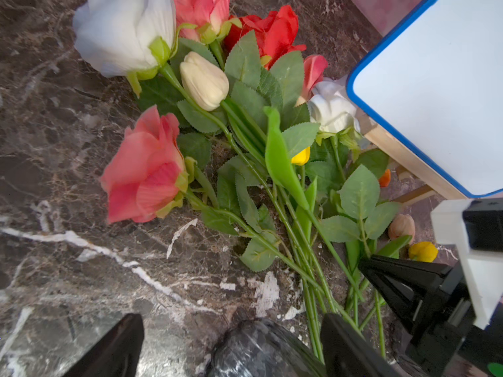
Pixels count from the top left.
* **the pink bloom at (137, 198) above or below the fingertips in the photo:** above
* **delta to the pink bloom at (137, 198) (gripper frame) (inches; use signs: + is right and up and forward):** (-2.2, 1.1, 2.3)
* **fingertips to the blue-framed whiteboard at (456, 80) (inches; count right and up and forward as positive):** (7.1, 3.4, 5.4)
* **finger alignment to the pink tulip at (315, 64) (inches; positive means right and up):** (3.1, 3.9)
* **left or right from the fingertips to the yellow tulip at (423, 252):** right
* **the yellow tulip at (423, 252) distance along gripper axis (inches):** 9.1
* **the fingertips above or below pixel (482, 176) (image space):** below
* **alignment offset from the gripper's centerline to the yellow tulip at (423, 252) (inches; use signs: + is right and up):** (12.6, -6.1)
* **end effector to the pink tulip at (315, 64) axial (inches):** 7.1
